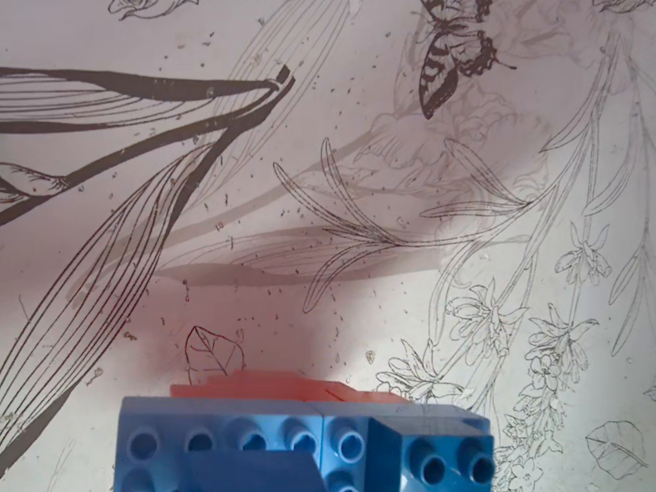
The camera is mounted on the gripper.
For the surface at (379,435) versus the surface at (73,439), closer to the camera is the surface at (379,435).
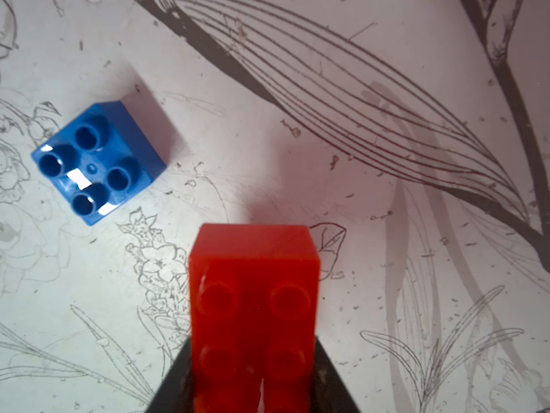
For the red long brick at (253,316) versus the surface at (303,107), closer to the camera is the red long brick at (253,316).
